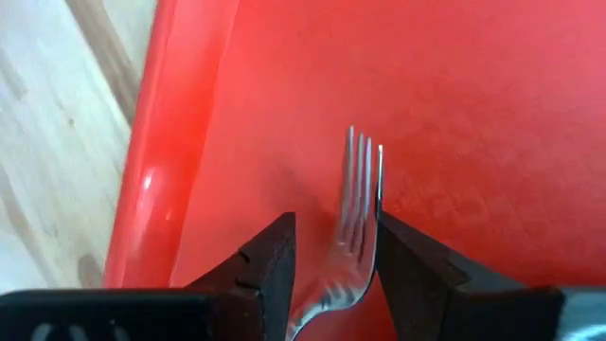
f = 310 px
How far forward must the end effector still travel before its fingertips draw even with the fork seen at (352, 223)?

about 0.8 cm

